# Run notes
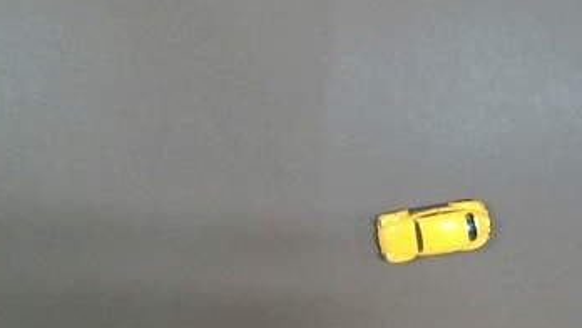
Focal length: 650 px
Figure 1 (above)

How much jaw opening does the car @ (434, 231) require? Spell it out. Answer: Four centimetres
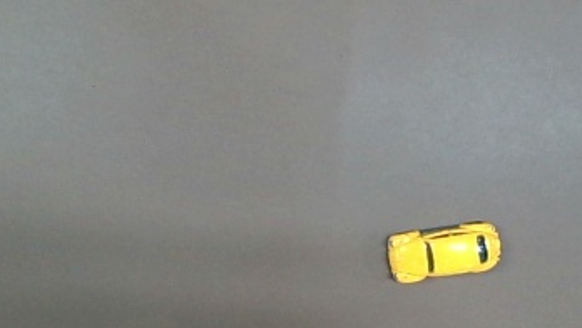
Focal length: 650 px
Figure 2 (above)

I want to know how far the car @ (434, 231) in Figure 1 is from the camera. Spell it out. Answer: Sixty centimetres
